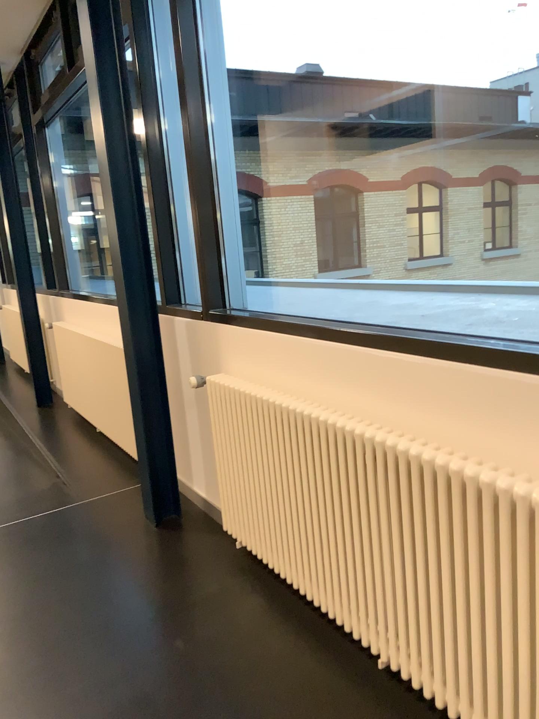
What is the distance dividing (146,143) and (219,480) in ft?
5.83

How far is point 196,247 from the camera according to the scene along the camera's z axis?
281 centimetres

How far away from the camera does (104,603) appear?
242 cm

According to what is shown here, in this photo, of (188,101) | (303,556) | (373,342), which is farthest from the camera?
(188,101)

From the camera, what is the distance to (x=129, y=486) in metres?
3.66

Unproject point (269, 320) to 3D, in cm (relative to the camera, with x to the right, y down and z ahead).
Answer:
(0, -12, 235)

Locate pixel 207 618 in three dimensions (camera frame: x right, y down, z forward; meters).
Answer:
(-0.23, 1.02, 2.27)

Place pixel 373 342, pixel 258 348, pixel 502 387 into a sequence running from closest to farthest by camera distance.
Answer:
pixel 502 387
pixel 373 342
pixel 258 348

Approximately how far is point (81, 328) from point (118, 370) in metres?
0.64

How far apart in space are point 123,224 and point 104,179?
23 centimetres

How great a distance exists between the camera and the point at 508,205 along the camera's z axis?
182 inches

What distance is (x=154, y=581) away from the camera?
2553 millimetres

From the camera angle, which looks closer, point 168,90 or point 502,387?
point 502,387

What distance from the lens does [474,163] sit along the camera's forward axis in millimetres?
4676

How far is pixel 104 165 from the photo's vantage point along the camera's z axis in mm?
2816

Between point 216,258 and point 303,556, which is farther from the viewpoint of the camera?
point 216,258

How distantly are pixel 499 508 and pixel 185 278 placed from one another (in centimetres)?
193

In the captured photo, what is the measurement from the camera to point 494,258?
15.6 ft

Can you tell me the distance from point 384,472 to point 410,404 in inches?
8.0

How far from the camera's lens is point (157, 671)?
2012mm

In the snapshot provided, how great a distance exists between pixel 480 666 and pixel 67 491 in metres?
2.80

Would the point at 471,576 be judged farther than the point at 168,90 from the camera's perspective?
No

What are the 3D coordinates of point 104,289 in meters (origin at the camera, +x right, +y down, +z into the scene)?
(-1.18, -0.45, 4.25)
